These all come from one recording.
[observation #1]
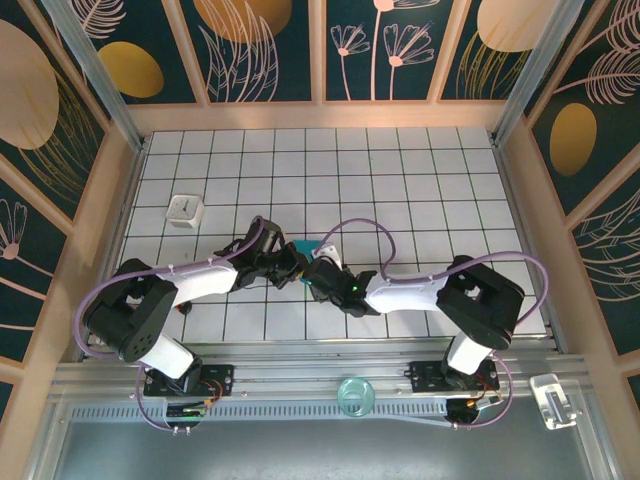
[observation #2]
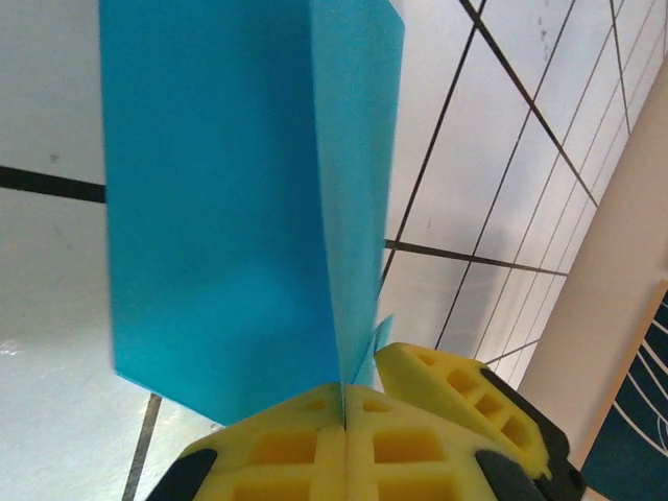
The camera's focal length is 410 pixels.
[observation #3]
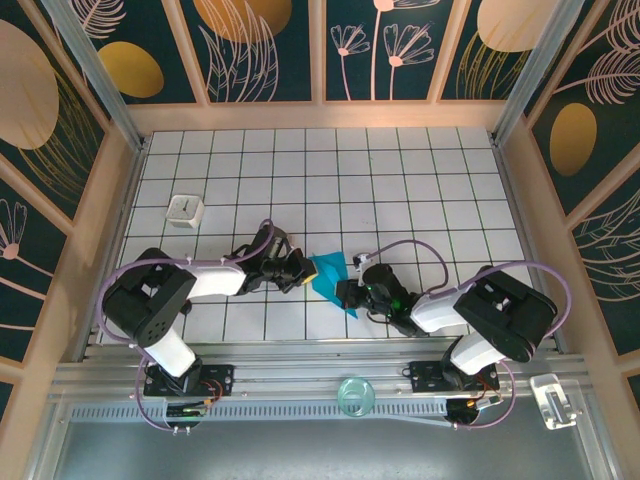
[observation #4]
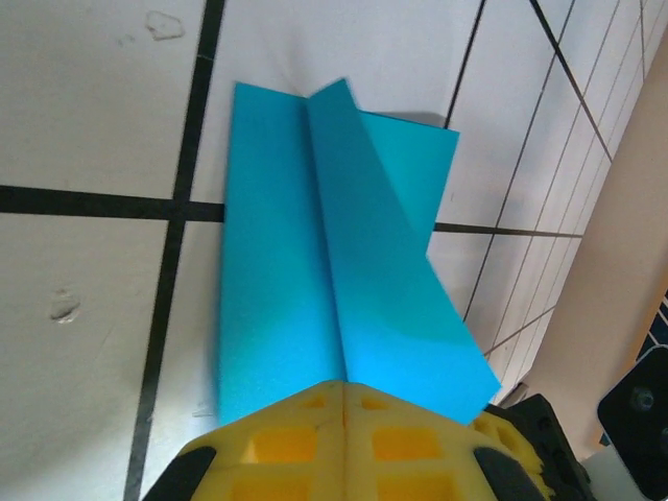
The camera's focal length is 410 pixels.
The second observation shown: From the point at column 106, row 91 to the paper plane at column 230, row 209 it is 4 cm.
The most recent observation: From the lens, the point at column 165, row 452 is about 10 cm away.
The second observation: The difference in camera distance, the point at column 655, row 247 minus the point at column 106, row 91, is 49 cm.
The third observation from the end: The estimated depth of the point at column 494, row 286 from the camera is 33 cm.
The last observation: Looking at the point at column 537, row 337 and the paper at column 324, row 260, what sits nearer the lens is the paper at column 324, row 260.
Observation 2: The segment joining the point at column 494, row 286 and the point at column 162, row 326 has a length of 28 cm.
